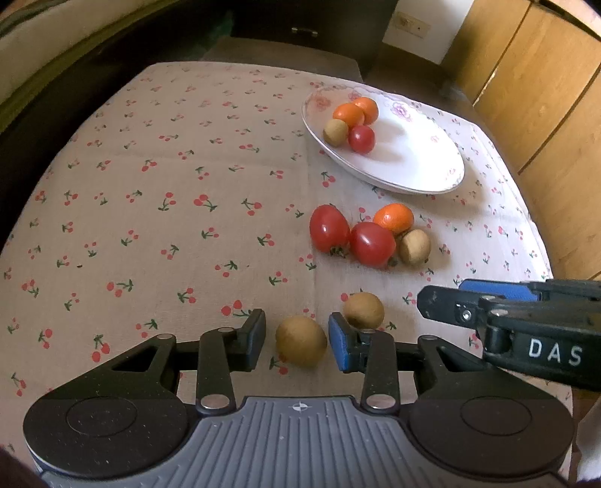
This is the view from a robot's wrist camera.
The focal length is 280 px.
Prompt: With a barrier placed midway between the orange at (395, 217) and the tan fruit at (301, 341), which side of it in the image, right or left, would the arm reach to grab the orange at (395, 217)?
Response: right

Prompt: First claim: the orange at (395, 217) is nearer the camera than the tan fruit at (301, 341). Second claim: the tan fruit at (301, 341) is nearer the camera than the orange at (395, 217). Which is true, the second claim or the first claim?
Response: the second claim

Prompt: If a plate must go to the right of both the orange at (395, 217) and the tan fruit at (301, 341) in the image, which one must it go beside, the tan fruit at (301, 341) or the orange at (395, 217)?
Response: the orange

